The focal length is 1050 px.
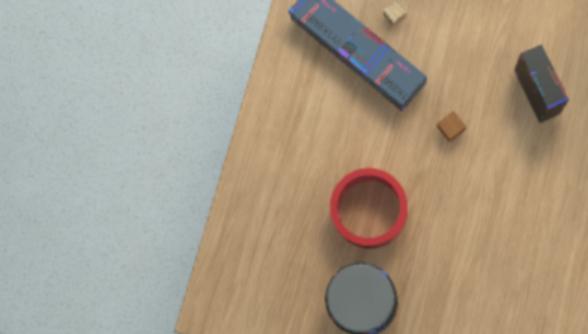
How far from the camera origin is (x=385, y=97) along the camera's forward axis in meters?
1.325

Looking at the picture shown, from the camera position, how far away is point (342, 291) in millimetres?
1185

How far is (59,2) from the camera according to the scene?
7.682 feet

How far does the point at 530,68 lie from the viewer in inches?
48.65

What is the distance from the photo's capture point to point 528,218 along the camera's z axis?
1.288 m

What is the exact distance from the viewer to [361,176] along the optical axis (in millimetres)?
1278

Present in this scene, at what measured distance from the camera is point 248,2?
7.521ft
